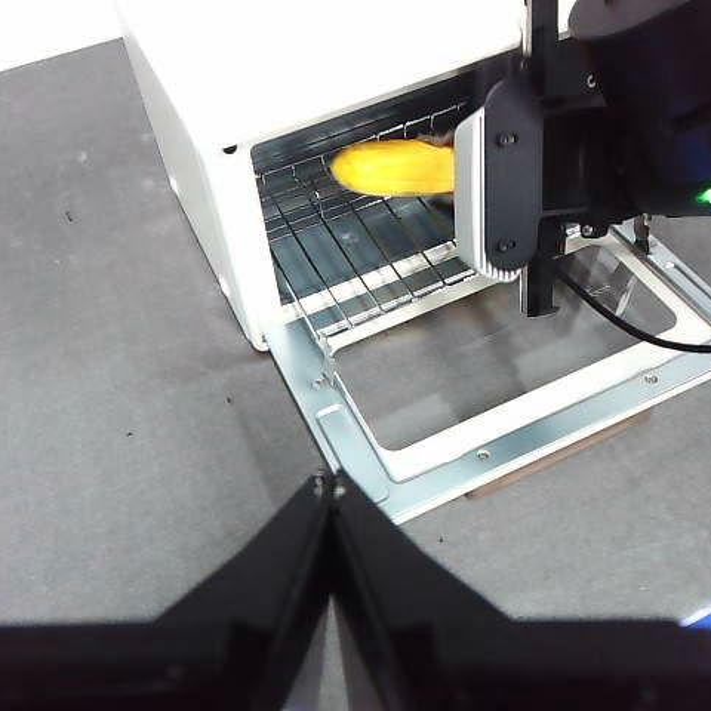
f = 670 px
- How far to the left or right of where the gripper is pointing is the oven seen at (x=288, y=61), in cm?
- 2.3 cm to the left.
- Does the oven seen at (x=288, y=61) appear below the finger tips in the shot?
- No.
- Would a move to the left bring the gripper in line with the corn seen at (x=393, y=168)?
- No.
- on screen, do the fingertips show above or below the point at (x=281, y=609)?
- Above.
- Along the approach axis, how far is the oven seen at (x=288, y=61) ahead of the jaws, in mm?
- Roughly 288 mm.
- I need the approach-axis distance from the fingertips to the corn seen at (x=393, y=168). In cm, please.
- Roughly 31.7 cm.
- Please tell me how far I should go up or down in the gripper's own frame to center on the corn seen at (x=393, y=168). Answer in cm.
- 3.5 cm up.
